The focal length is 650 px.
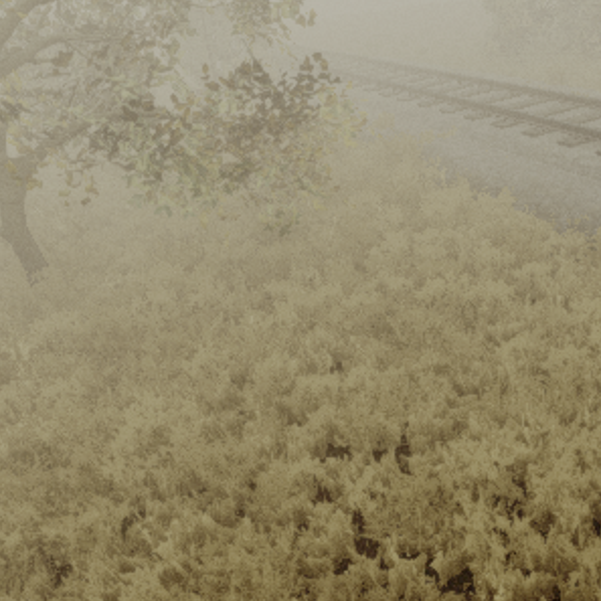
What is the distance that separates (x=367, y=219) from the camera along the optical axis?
10629 mm

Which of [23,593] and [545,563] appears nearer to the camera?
[545,563]

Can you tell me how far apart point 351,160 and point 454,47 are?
14151 mm

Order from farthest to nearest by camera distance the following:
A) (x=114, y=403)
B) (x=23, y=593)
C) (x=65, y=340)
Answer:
(x=65, y=340)
(x=114, y=403)
(x=23, y=593)

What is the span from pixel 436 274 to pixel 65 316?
498cm

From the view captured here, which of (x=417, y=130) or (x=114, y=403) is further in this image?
(x=417, y=130)

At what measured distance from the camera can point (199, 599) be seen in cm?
447

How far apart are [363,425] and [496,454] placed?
4.03 ft

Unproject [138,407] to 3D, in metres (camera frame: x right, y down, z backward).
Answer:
(-1.58, 1.12, -6.96)

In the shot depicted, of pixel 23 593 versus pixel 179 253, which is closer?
pixel 23 593

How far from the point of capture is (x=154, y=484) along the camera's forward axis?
6.31 meters

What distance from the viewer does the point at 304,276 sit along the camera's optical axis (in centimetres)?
934

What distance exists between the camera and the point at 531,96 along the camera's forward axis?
1452cm

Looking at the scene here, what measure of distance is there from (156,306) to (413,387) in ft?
13.1

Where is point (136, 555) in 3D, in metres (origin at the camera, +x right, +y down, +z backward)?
(-1.26, 2.05, -5.34)

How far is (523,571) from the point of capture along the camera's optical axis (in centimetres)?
438

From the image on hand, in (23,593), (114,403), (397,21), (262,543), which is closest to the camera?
(262,543)

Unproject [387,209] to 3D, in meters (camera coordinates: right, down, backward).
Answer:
(1.44, -1.42, -10.28)

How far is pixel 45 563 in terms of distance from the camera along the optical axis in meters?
5.68

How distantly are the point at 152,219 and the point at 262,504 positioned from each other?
26.7 feet

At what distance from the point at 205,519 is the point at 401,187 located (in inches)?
306

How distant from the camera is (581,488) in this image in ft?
15.3
